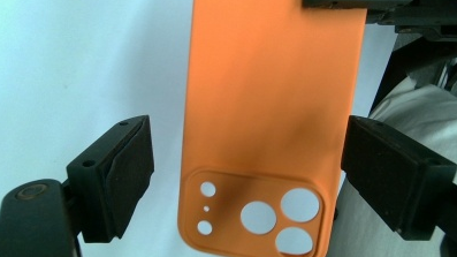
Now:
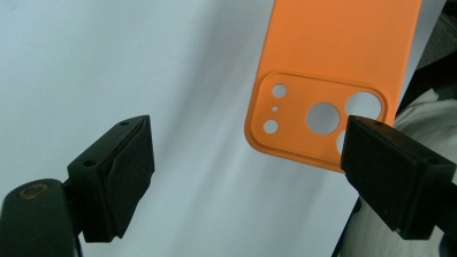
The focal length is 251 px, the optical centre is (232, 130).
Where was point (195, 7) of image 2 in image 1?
[123, 32]
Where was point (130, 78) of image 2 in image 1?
[58, 127]
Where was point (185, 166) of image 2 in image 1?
[137, 212]
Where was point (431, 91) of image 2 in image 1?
[407, 80]
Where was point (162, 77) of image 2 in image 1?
[96, 120]
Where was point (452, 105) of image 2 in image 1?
[431, 91]
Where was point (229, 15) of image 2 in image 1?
[165, 36]
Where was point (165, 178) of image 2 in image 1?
hidden
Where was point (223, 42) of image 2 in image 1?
[162, 68]
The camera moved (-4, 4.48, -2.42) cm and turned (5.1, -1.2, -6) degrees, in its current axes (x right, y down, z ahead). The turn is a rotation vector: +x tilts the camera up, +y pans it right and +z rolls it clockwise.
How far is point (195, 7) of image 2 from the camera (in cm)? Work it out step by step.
Same point in image 1: (123, 32)
Lens distortion: small
Corrected for the turn = (123, 32) rotated by (-5.1, 1.2, 6) degrees = (142, 48)
Parallax in x = 142 - 195 = -53 px
Pixels from centre = 142 - 232 = -90 px
Depth = (focal length * move right - pixels from centre * move ahead) / parallax = (251 * (-4) - (-90) * (-2.42)) / (-53) = (-1004 - 217.8) / (-53) = -1221.8 / (-53) = 23.1 cm
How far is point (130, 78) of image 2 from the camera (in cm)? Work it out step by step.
Same point in image 1: (58, 127)
Lens distortion: small
Corrected for the turn = (58, 127) rotated by (-5.1, 1.2, 6) degrees = (66, 132)
Parallax in x = 66 - 130 = -64 px
Pixels from centre = 66 - 232 = -166 px
Depth = (focal length * move right - pixels from centre * move ahead) / parallax = (251 * (-4) - (-166) * (-2.42)) / (-64) = (-1004 - 401.72) / (-64) = -1405.72 / (-64) = 22.0 cm
